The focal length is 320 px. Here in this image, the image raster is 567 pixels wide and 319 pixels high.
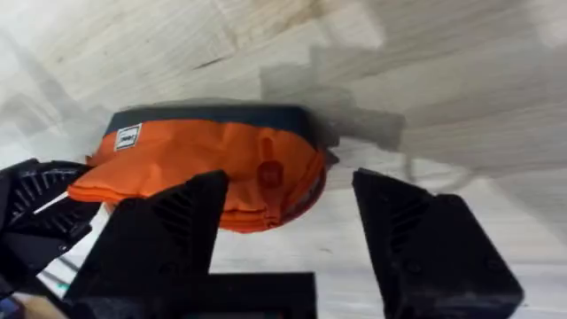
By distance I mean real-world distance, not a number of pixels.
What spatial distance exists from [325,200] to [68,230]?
231mm

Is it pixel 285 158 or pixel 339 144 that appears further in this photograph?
pixel 339 144

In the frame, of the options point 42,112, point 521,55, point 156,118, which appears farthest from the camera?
point 42,112

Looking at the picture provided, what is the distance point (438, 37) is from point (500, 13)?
31mm

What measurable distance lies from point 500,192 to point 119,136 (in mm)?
309

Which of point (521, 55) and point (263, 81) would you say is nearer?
point (521, 55)

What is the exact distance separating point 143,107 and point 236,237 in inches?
6.94

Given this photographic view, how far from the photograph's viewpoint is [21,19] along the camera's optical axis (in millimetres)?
307

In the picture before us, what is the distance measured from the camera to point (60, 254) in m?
0.29

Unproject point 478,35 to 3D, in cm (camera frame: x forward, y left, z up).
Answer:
(17.9, -10.6, 6.6)

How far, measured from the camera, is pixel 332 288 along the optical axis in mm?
365

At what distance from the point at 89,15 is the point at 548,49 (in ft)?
1.07

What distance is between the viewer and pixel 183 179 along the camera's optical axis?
0.736ft

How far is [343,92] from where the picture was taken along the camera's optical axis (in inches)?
8.98

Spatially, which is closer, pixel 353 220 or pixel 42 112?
pixel 353 220

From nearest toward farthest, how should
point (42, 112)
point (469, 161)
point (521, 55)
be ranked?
1. point (521, 55)
2. point (469, 161)
3. point (42, 112)

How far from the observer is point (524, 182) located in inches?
8.49

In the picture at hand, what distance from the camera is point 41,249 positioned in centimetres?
28.4

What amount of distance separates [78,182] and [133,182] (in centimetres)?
6.2

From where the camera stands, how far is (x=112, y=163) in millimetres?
252

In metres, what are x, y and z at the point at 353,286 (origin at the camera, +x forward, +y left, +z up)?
(0.350, -0.071, -0.143)

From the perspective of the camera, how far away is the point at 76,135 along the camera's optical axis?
15.10 inches

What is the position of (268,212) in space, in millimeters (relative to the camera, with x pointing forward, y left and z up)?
(198, 11, -35)
